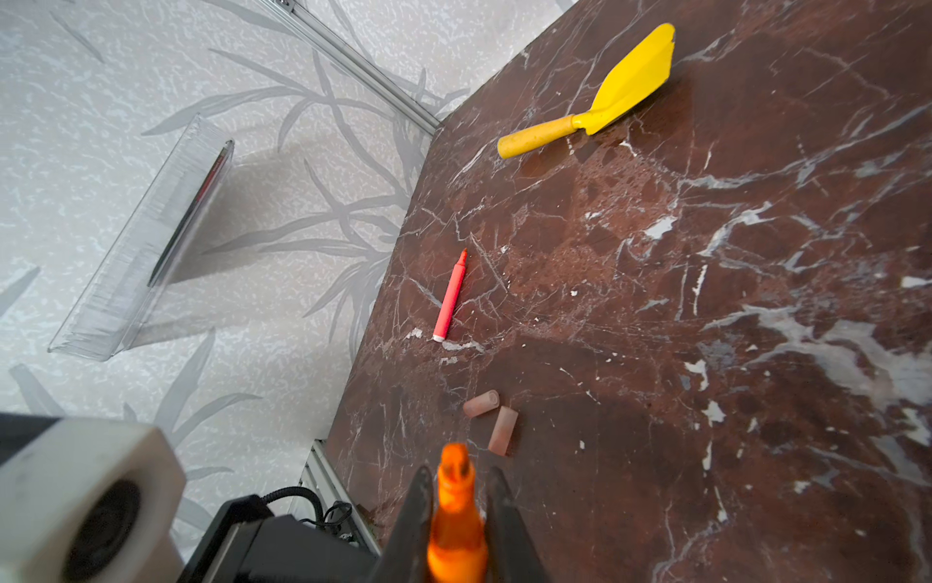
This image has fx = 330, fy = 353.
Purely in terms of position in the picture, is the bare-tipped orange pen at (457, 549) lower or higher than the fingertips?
lower
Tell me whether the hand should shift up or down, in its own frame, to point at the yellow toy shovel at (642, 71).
up
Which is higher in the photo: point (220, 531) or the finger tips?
the finger tips
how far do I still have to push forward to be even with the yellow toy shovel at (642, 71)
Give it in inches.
11.0 inches
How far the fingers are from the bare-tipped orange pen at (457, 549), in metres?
0.030 metres
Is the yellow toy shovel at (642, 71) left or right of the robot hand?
right
